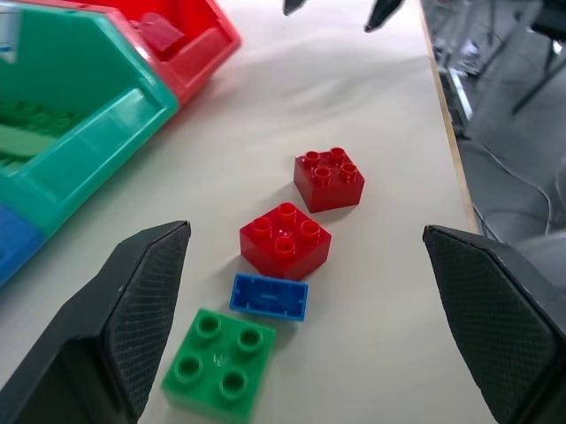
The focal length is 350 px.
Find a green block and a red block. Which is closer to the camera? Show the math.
Green block: at (118, 102), depth ~ 20.0 cm
Red block: at (284, 243), depth ~ 16.0 cm
Comparison: 16.0 < 20.0
Closer to the camera: red block
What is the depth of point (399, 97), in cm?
29.4
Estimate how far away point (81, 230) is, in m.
0.190
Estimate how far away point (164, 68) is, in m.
0.227
